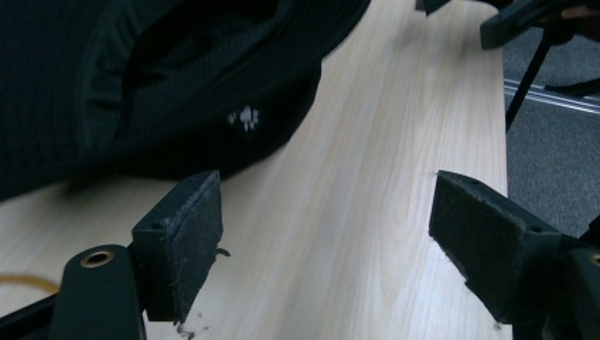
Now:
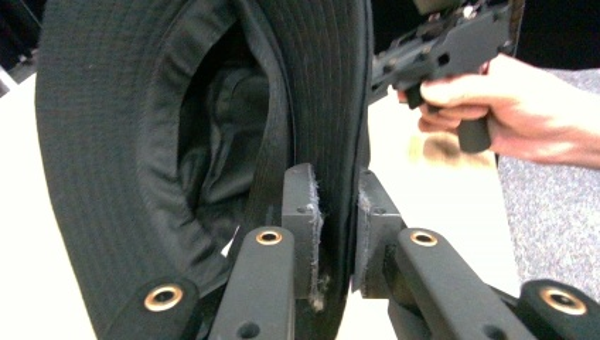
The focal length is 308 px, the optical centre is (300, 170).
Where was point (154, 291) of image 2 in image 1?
on the gripper
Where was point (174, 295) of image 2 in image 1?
on the gripper
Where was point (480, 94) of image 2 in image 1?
out of view
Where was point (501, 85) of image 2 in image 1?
out of view
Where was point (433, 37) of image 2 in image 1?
out of view
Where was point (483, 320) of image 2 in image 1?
out of view
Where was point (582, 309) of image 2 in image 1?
on the gripper
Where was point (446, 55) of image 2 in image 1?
out of view
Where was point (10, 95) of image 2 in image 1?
out of view
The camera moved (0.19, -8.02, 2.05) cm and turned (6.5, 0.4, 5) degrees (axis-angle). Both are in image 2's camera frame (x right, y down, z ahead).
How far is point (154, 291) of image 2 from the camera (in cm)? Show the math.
In image 1: it moves with the camera, so can't triangulate
Estimated depth ≈ 5.7 cm
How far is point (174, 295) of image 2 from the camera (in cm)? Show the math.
In image 1: it moves with the camera, so can't triangulate
Estimated depth ≈ 5.6 cm
